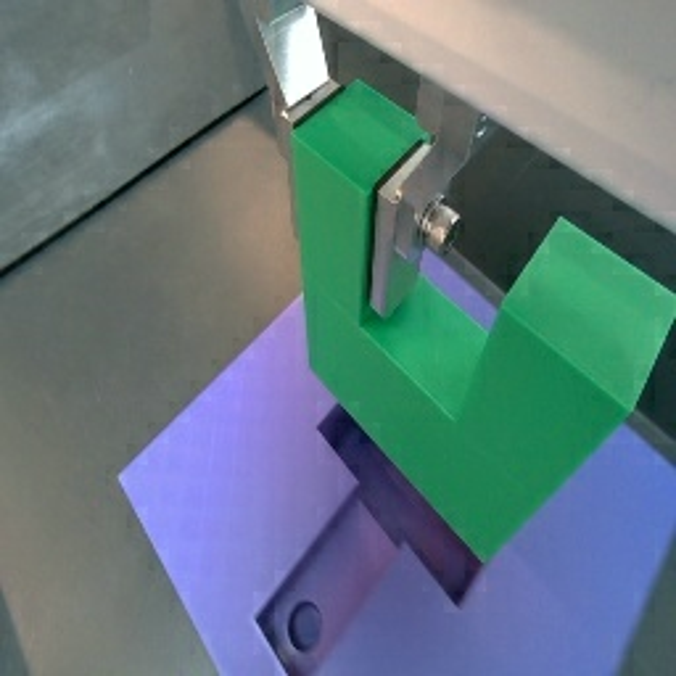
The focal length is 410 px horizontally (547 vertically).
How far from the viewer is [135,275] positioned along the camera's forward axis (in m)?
0.364

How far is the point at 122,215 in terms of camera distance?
396 mm

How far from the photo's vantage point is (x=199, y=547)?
0.217m

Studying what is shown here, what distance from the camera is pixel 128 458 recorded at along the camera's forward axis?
293mm

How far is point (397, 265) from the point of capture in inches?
5.03

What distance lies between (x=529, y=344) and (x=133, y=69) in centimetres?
44.5

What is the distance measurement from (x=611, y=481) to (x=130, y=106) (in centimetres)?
46.3

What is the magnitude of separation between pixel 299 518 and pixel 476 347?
0.125 metres

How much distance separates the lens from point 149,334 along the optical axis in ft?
1.108

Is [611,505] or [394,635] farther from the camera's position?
[611,505]

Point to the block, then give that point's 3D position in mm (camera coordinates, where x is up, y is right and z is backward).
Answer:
(437, 347), at (-3, 38, -146)

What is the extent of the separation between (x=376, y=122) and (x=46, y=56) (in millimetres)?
398

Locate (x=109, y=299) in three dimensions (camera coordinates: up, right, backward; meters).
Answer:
(0.025, -0.191, -0.354)

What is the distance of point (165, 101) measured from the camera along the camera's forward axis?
423 millimetres

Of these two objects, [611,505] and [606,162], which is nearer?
[606,162]

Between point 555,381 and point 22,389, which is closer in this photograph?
point 555,381

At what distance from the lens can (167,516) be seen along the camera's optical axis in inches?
8.80

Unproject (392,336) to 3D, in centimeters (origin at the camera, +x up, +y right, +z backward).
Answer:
(0.0, 2.2, -14.8)
